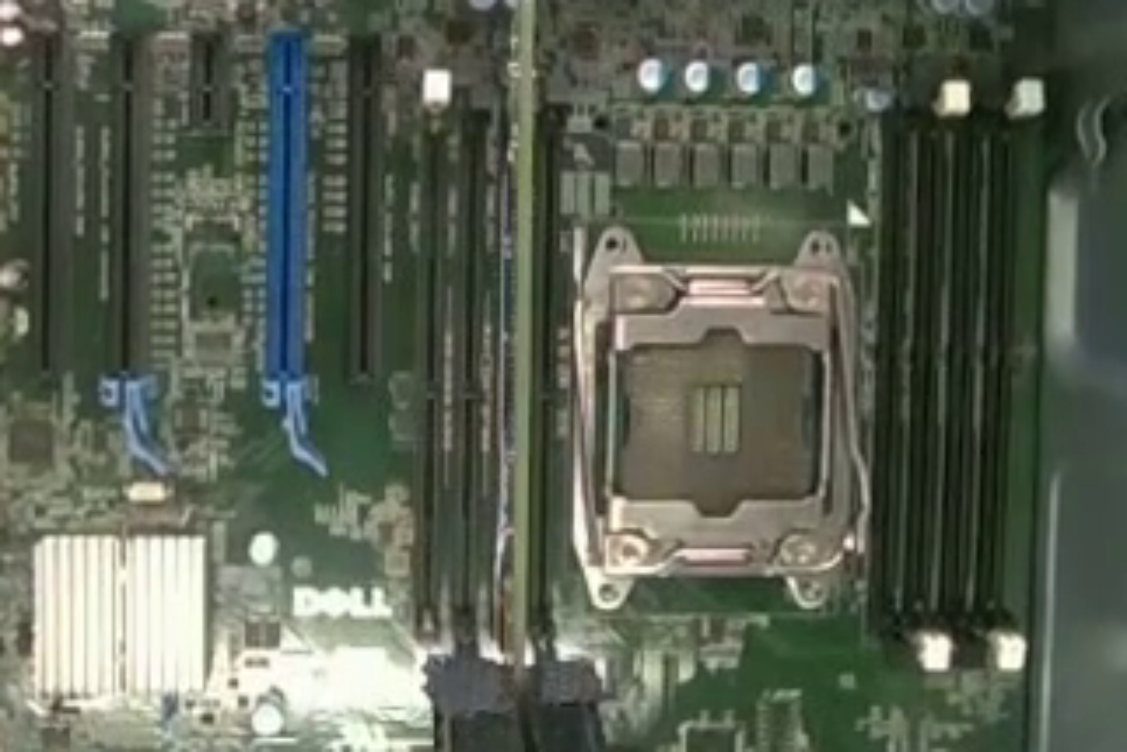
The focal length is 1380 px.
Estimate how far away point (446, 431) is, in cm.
36.8
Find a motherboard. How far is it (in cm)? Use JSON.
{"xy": [386, 274], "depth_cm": 36.8}
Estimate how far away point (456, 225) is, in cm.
36.7
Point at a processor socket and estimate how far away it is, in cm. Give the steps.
Pixel: (715, 382)
Edge pixels: (721, 267), (721, 575)
Size in pixels = 575 − 267 = 308 px
Actual size ≈ 8.3 cm
Depth = focal length × actual size / size in pixels = 1380 × 8.3 / 308 = 37.2 cm
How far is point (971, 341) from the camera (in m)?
0.376
